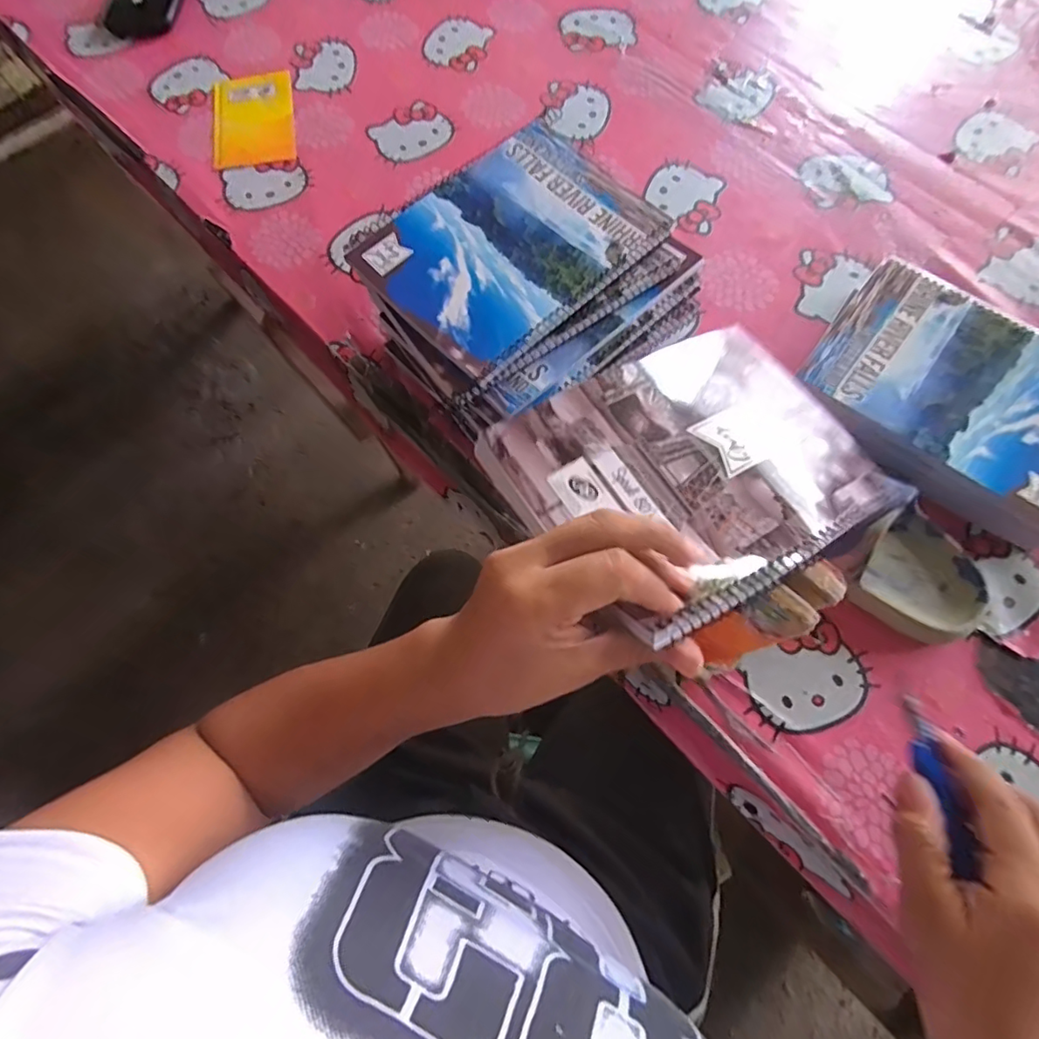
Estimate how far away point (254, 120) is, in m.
0.559
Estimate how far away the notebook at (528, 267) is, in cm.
40.5
